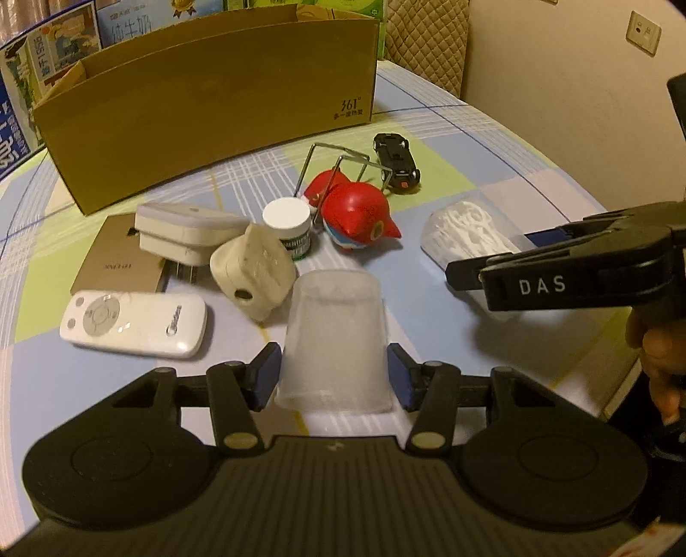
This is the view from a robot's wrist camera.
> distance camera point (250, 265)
6.3 inches
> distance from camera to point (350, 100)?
12.2 inches
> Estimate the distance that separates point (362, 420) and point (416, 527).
4.8 inches
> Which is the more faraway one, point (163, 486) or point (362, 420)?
Point (362, 420)
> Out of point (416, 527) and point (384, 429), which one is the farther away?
Point (384, 429)
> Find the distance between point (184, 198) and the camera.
10.2 inches
